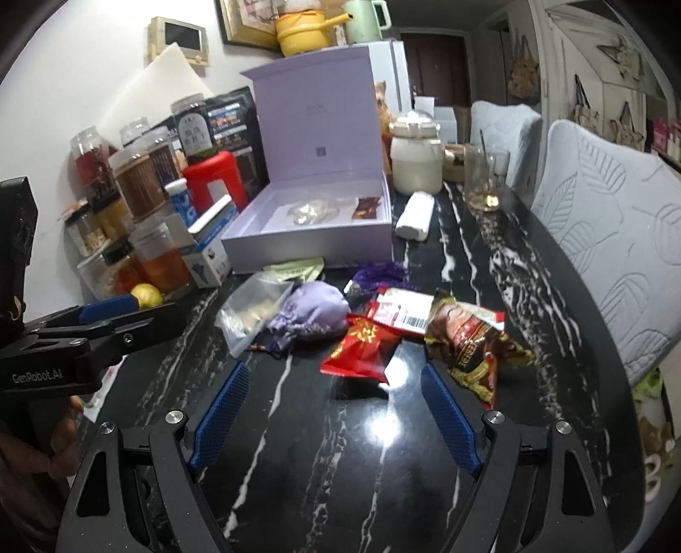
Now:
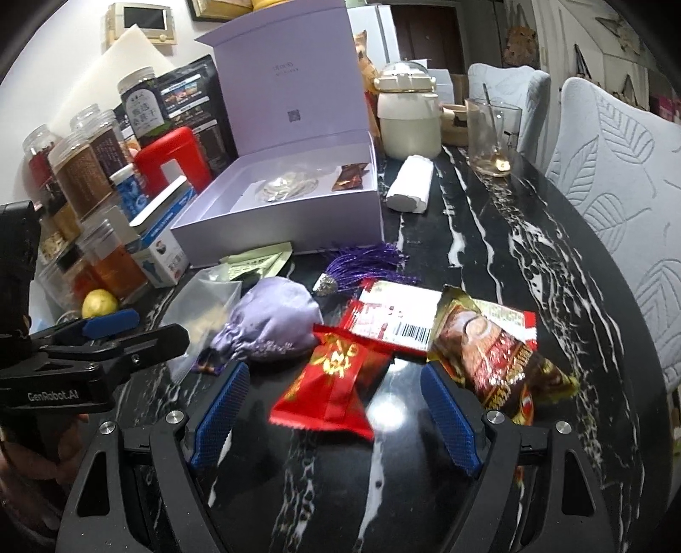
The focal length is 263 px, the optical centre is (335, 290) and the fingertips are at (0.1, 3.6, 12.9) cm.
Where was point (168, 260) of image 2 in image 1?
[216, 264]
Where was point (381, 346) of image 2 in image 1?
[393, 330]
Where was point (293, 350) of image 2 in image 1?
[331, 331]
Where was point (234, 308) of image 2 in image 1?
[287, 301]
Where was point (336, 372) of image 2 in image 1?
[366, 339]
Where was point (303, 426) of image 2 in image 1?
[343, 375]
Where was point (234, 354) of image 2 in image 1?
[287, 333]
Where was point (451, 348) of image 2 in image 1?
[440, 328]
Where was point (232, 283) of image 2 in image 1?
[285, 283]
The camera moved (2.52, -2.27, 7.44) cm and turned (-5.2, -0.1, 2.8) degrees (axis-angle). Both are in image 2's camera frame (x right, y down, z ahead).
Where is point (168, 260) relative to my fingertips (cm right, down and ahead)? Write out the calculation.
Match in image 1: (216, 264)
Lens distortion: too large to triangulate
Depth ~ 25.3 cm
Right of the camera ~ -18.9 cm
Down from the camera ~ -3.4 cm
Offset = (right, down, depth) - fingertips = (-18.9, -3.4, 25.3) - (0.1, 3.6, 12.9) = (-19.0, -7.0, 12.4) cm
Is that point where the fingertips would close? no
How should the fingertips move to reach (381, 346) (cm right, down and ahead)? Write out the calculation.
Match in image 1: (393, 330)
Lens distortion: small
Without the rotation = (393, 330) rotated by (5.2, 0.1, -2.8) degrees = (394, 303)
Shift in y = 303 - 346 = -43 px
Pixels from centre = 303 - 290 = 13 px
Depth = (focal length * move down - pixels from centre * move ahead) / shift = (263 * (-2.27) - 13 * 7.44) / (-43) = (-597.01 - 96.72) / (-43) = -693.73 / (-43) = 16.1 cm
Right of the camera ~ 2.9 cm
Down from the camera ~ 3.6 cm
Offset = (right, down, depth) - fingertips = (2.9, 3.6, 16.1) - (0.1, 3.6, 12.9) = (2.8, 0.0, 3.2) cm
Is that point where the fingertips would close? no
